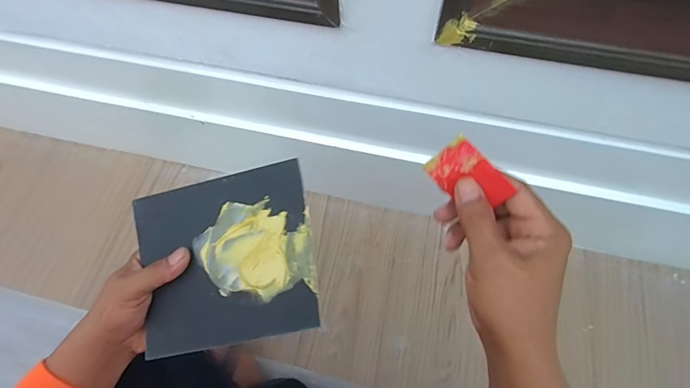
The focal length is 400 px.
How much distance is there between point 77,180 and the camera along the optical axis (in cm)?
79.6

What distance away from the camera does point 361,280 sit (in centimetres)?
69.9

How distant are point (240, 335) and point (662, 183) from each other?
22.32 inches

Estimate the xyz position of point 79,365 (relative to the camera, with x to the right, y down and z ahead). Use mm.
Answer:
(-241, 156, 368)

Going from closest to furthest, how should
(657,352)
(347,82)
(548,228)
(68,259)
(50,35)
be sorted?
1. (548,228)
2. (347,82)
3. (50,35)
4. (657,352)
5. (68,259)

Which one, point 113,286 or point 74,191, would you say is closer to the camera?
point 113,286

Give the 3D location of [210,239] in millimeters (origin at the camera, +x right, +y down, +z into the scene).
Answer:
(-127, 43, 382)

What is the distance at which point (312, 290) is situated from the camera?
354 mm

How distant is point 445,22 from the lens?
1.230 feet

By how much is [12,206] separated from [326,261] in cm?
61.5

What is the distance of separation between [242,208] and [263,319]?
103 mm

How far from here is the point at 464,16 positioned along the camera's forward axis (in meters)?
0.370

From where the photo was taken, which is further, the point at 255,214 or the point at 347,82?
the point at 347,82

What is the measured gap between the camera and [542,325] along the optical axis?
0.271 meters

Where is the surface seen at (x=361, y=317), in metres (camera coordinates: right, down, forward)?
(0.028, 0.206, 0.675)

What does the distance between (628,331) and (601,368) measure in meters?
0.078

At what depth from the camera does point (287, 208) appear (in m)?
0.372

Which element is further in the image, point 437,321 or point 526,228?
point 437,321

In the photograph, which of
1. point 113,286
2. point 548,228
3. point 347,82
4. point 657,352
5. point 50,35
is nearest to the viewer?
point 548,228

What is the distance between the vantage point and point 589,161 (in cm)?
60.6

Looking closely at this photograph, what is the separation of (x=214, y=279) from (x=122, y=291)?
0.076 meters

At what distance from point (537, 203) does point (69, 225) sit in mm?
823

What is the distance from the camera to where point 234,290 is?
1.203 feet
